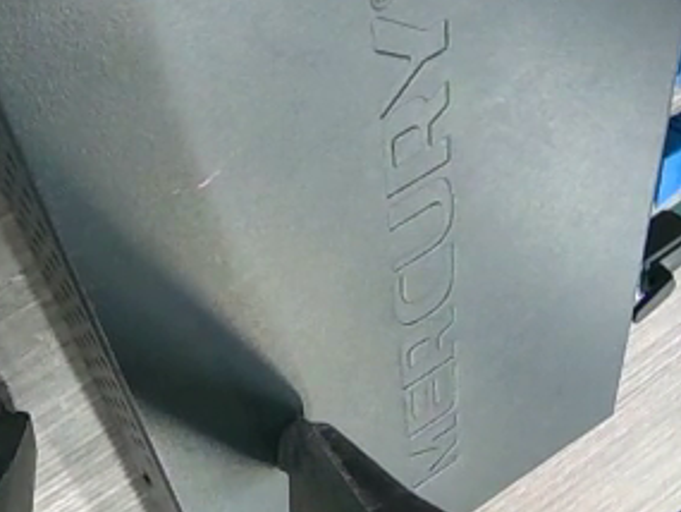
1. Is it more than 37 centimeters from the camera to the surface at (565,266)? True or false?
false
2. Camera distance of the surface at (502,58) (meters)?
roughly 0.128 meters
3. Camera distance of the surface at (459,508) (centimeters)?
roughly 19.8 centimeters
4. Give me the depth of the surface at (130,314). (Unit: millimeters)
roughly 113 millimeters
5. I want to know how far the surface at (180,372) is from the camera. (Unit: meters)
roughly 0.124 meters
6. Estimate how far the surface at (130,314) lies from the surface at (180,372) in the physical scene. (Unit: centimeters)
roughly 1.5 centimeters
